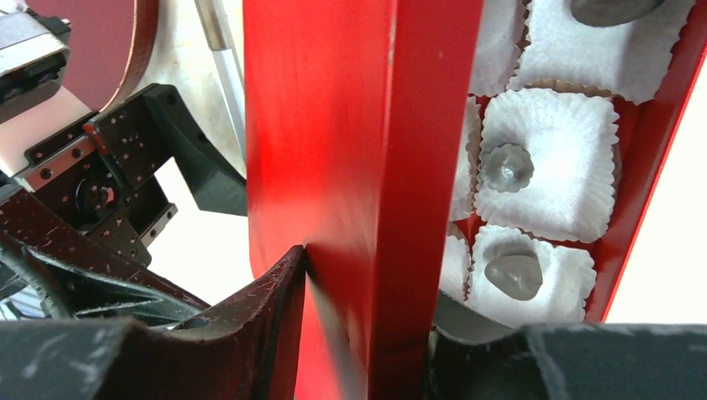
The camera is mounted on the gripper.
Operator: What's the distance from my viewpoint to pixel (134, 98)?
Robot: ~23.1 cm
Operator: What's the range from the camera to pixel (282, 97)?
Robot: ~13.6 cm
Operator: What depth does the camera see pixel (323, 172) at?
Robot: ~9.8 cm
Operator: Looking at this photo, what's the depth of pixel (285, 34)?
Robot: ~12.6 cm
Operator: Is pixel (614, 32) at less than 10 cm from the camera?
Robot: no
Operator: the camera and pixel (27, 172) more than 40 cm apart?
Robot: no
